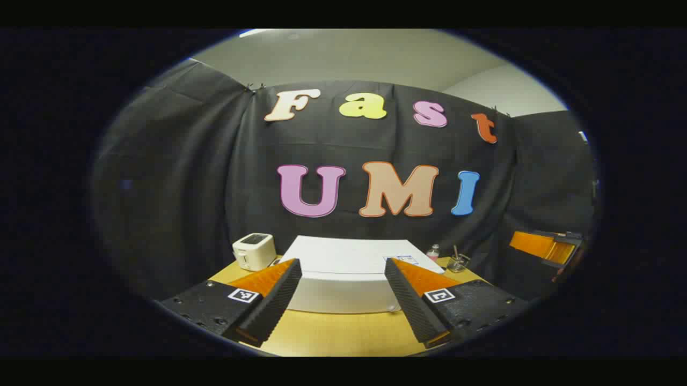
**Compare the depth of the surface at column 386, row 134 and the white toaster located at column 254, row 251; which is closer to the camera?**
The white toaster located at column 254, row 251, it seems.

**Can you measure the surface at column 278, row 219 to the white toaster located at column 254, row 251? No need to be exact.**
They're about 243 mm apart.

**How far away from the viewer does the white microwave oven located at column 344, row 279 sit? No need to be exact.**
It's 329 mm away.

